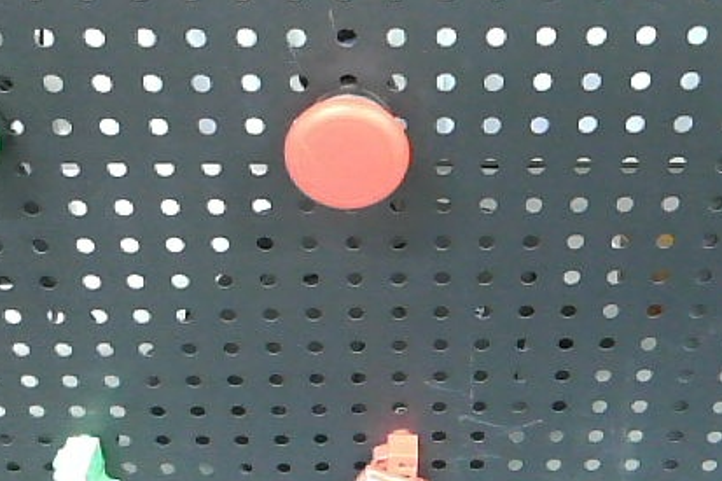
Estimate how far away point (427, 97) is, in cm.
28.1
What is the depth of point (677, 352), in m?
0.331
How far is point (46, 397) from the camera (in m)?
0.339
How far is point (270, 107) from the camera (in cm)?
28.2
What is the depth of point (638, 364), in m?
0.335
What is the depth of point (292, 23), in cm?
27.0
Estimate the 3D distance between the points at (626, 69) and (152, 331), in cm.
19.8
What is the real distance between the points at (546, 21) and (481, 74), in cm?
2.6
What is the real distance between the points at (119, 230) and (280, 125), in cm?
7.2
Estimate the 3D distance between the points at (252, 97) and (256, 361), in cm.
11.1
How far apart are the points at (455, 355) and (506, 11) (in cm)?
13.9
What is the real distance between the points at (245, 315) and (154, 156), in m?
0.072
